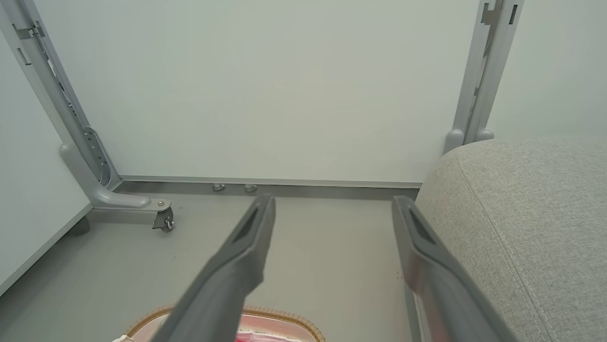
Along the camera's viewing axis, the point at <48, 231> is 69.3 centimeters out.
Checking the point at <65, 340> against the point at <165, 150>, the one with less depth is the point at <65, 340>.
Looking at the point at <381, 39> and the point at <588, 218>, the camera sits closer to the point at <588, 218>.
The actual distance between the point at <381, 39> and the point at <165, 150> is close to 63.7 centimeters.
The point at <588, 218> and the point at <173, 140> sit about 85.9 centimeters from each other.
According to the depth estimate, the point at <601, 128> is 63.1 centimeters from the camera.
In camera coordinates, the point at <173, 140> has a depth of 83.0 centimeters.
